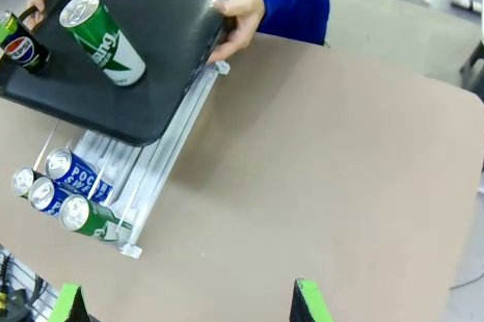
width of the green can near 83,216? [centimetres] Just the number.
4.9
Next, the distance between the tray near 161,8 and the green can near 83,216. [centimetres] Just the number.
33.0
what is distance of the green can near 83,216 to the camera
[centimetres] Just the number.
50.4
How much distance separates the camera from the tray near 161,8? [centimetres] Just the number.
54.0
